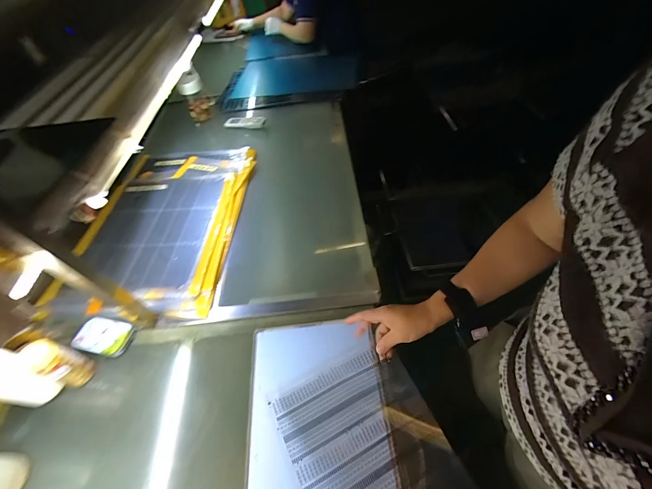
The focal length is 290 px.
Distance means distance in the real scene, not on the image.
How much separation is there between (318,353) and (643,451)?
1.401 feet

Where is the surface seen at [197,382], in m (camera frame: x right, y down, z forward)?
(-0.247, 0.267, 0.557)

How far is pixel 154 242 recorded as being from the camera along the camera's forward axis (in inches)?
29.49

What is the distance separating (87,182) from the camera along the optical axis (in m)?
0.480

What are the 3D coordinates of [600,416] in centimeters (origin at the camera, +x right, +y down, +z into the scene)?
(19.6, 12.3, 20.5)

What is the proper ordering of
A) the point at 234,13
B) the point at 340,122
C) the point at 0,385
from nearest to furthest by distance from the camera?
the point at 0,385 < the point at 340,122 < the point at 234,13

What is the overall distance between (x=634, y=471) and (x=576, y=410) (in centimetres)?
4.1

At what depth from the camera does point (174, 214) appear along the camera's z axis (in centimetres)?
82.2

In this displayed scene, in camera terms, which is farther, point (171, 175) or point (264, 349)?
point (171, 175)

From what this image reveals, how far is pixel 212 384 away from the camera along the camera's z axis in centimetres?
56.1

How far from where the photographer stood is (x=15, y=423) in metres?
0.515

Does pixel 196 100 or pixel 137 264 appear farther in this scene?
pixel 196 100

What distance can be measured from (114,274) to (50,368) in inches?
9.95

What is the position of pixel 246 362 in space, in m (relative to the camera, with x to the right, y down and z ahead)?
(-0.164, 0.242, 0.591)

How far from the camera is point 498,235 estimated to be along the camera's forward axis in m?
0.422

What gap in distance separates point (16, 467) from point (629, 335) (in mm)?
810

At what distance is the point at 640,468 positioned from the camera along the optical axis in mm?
184

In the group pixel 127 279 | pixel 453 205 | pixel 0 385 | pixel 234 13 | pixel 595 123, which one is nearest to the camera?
pixel 595 123

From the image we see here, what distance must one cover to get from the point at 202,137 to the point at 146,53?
1.241 ft

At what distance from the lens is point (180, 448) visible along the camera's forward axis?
0.487 m

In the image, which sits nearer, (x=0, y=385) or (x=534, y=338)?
(x=534, y=338)

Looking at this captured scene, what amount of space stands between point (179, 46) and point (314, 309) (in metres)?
0.802

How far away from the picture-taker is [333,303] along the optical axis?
62.5cm
